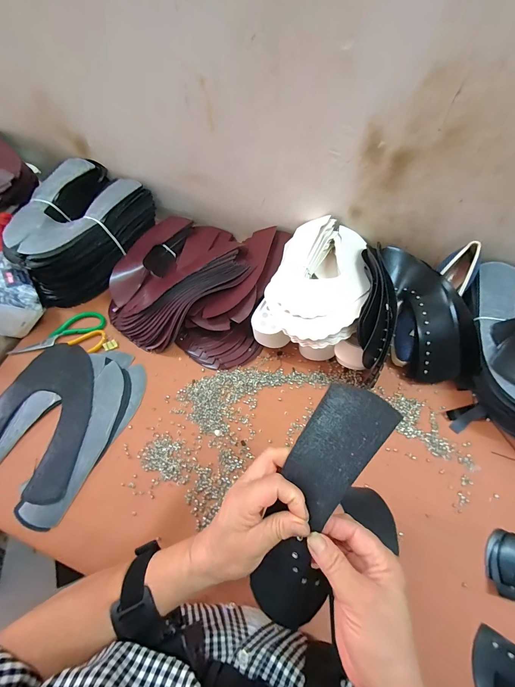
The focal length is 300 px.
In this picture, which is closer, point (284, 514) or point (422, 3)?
point (284, 514)

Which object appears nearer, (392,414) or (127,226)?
(392,414)

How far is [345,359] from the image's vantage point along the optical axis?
1.713ft

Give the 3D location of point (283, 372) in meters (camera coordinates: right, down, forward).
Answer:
(0.050, 0.056, 0.562)

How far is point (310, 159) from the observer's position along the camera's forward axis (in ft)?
1.655

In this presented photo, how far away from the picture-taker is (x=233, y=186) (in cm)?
61.5

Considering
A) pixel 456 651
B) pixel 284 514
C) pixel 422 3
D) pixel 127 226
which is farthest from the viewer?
pixel 127 226

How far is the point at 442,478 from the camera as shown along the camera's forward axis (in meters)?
0.467

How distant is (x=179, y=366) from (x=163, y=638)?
389mm

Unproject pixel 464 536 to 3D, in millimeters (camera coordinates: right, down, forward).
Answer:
(300, 281, 431)

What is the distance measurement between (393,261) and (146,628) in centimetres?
60.7

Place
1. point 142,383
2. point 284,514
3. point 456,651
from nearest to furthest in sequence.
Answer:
1. point 284,514
2. point 456,651
3. point 142,383

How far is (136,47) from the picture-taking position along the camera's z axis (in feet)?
1.501

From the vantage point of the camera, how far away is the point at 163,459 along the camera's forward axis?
19.62 inches

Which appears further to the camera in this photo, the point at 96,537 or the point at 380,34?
the point at 96,537

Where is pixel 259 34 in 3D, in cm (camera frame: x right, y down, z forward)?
(0.3, -41.4, 39.7)

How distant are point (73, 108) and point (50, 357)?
0.495m

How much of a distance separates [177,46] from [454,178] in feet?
1.514

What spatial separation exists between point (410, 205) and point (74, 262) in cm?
64.2

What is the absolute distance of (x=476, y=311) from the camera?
513 mm

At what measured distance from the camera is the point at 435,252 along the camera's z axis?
57.6 cm

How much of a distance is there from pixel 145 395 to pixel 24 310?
28.2 cm

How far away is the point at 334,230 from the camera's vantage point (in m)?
0.584
